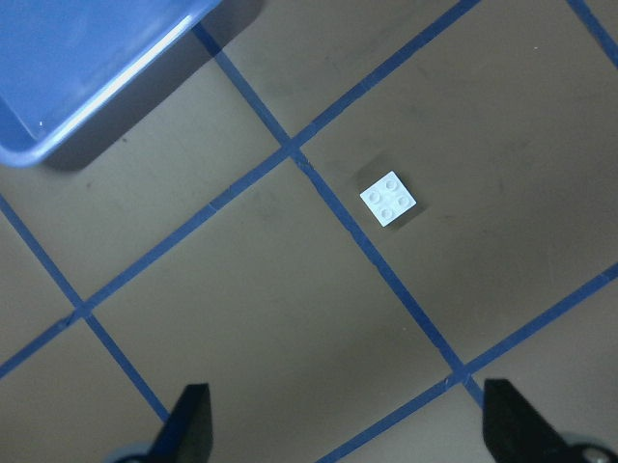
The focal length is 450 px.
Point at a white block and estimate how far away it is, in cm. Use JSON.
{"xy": [387, 198], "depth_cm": 34.7}
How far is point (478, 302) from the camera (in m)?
0.366
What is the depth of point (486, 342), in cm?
36.8
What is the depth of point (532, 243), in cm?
35.6
